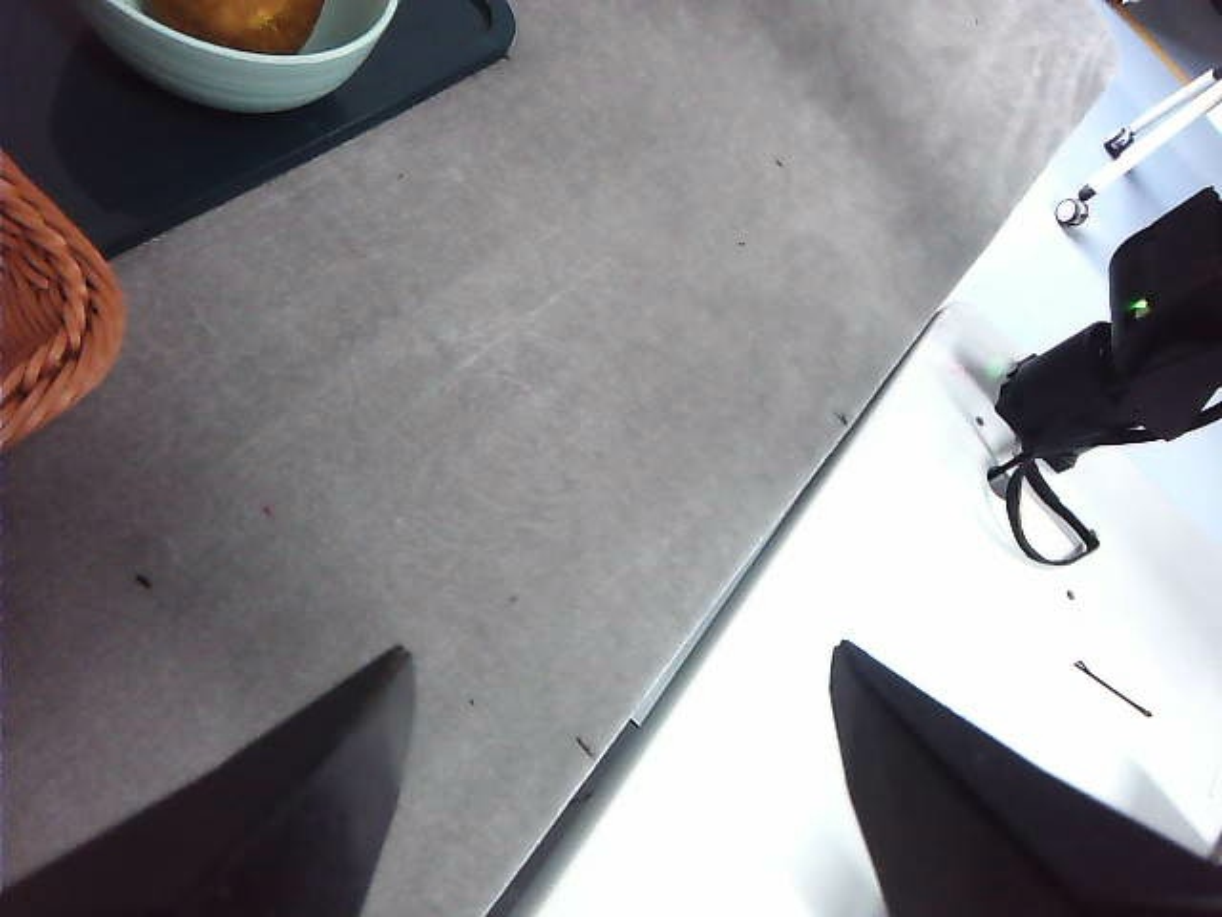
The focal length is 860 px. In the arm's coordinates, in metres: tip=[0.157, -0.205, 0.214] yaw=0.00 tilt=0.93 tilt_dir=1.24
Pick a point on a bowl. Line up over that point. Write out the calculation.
Bowl: pixel (201, 71)
Spot straight below the gripper: (386, 819)
Error right in the picture: about -0.104 m
Error up in the picture: about 0.232 m
Picture right, in the arm's axes = (cos(yaw), sin(yaw)) = (cos(0.00), sin(0.00)) = (1.000, 0.000)
Picture up, in the arm's axes = (-sin(yaw), cos(yaw)) = (0.000, 1.000)
Move = error right * picture right + error up * picture up = -0.104 * (1.000, 0.000) + 0.232 * (0.000, 1.000) = (-0.104, 0.232) m
New position = tip + move = (0.157, -0.205) + (-0.104, 0.232) = (0.053, 0.027) m
Distance to move = sqrt((-0.104)^2 + 0.232^2) = 0.254 m
Lined up before moving (within 0.02 m)? 0.254 >= 0.02, so no
